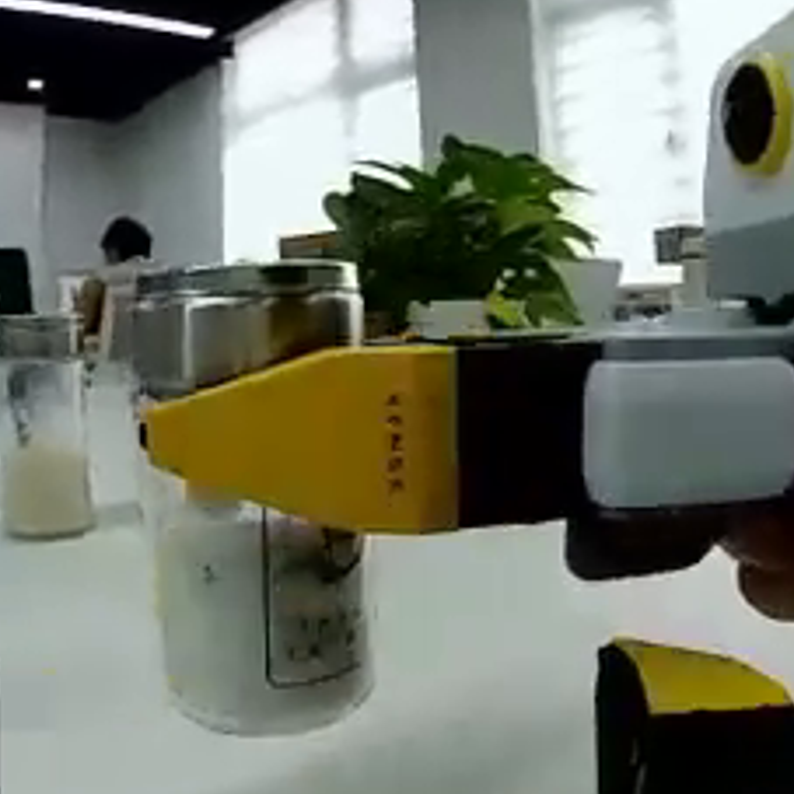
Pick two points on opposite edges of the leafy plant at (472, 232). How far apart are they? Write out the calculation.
True size: about 35.1 cm
Edges: (341, 236), (582, 229)
Apparent size = sqrt((582 - 341)^2 + (236 - 229)^2) = 241 px
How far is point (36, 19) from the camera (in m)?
4.406
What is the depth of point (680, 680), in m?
0.087
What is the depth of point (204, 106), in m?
4.644
